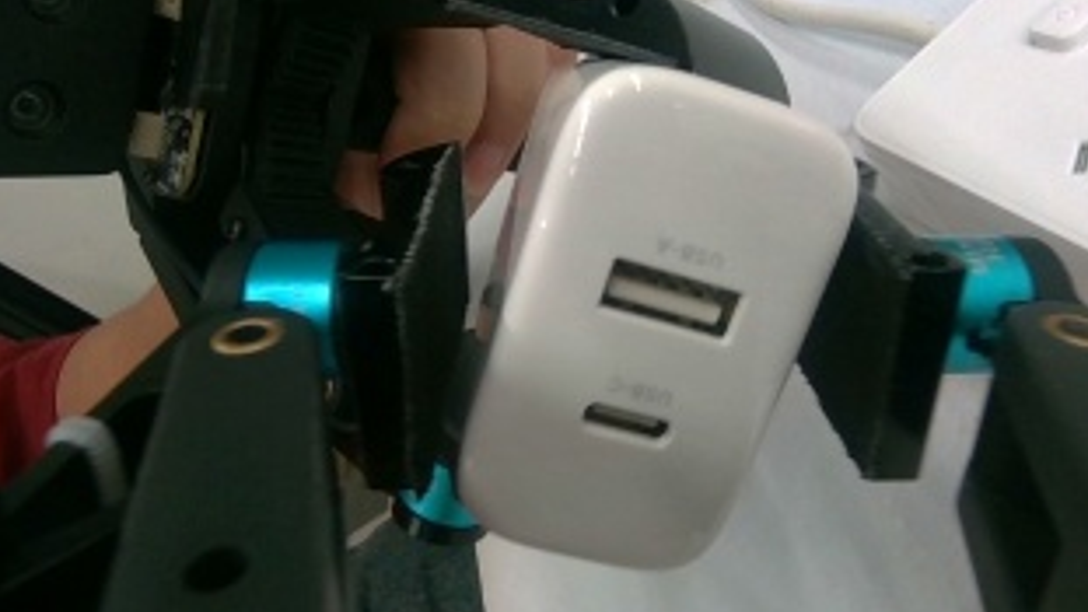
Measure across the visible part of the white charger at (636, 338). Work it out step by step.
Physical size ≈ 5.7 cm
Edge pixels: (566, 550), (721, 86)
Size in pixels = √((721 - 566)² + (550 - 86)²) = 489 px
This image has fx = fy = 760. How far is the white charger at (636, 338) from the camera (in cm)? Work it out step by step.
Depth = focal length × physical size / size in pixels = 760 × 5.7 / 489 = 8.9 cm
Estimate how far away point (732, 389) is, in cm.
8.7
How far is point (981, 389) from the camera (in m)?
0.15
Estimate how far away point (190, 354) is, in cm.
7.0
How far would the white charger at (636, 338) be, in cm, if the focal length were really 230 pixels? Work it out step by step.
Depth = focal length × physical size / size in pixels = 230 × 5.7 / 489 = 2.7 cm
